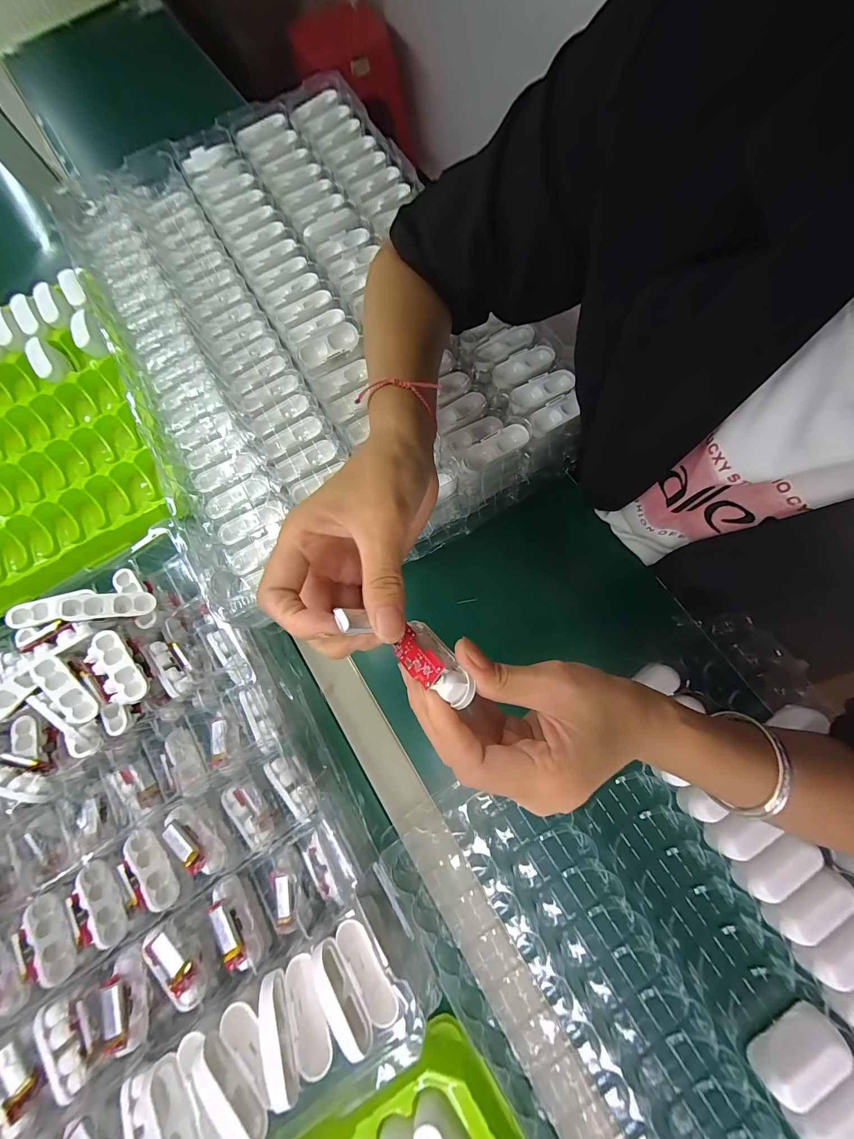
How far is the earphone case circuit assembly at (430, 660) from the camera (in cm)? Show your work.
Endpoints: (404, 636), (471, 704)
Real span: about 5.0 cm
Apparent span = sqrt((471 - 404)^2 + (704 - 636)^2) = 95 px
Focal length: about 360 px
Distance from the camera = focal length * real span / apparent span = 360 * 5.0 / 95 = 18.9 cm
